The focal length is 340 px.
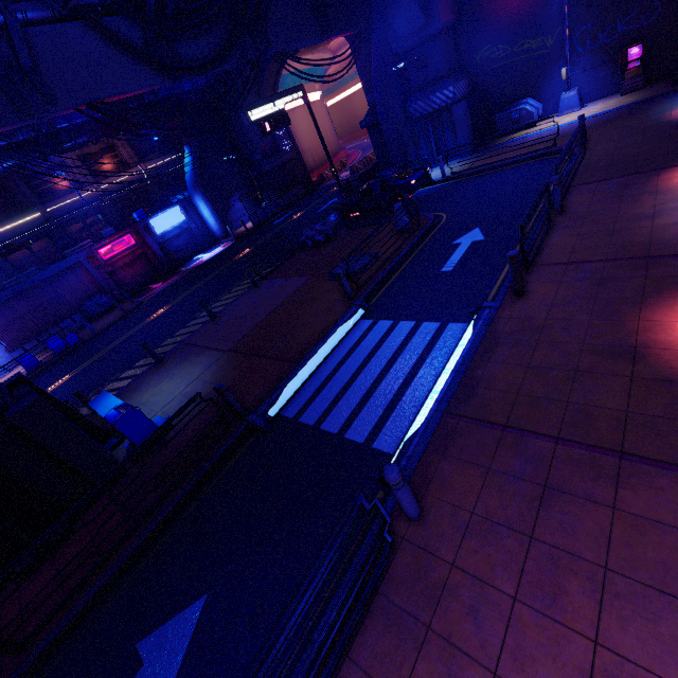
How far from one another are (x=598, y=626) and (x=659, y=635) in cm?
46

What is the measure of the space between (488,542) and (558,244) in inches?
307

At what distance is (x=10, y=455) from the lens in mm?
7086

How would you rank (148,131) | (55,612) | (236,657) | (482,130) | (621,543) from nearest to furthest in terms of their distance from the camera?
(621,543)
(236,657)
(55,612)
(482,130)
(148,131)

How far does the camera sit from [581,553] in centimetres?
374

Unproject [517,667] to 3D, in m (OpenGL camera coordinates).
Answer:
(1.72, -3.16, -3.26)

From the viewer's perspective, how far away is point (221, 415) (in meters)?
8.00

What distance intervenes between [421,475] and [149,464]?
6769 millimetres

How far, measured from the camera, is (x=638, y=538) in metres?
3.64

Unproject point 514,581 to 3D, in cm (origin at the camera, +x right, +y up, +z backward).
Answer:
(196, -270, -378)

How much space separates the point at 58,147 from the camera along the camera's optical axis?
22.3 metres

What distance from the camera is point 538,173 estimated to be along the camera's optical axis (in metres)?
13.9

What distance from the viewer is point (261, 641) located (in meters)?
4.50

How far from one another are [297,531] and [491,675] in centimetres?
313

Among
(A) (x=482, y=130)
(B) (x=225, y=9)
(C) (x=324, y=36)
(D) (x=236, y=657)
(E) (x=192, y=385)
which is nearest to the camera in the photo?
(D) (x=236, y=657)

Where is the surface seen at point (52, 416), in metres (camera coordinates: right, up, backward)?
(-6.28, -1.71, -7.43)

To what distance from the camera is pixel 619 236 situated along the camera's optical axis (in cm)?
799

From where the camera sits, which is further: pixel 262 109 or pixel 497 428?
pixel 262 109

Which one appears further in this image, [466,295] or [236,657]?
[466,295]

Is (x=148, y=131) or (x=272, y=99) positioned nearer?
(x=272, y=99)

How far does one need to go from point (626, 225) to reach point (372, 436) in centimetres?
806

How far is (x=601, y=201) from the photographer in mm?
9609

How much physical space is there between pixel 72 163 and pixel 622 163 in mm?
40493
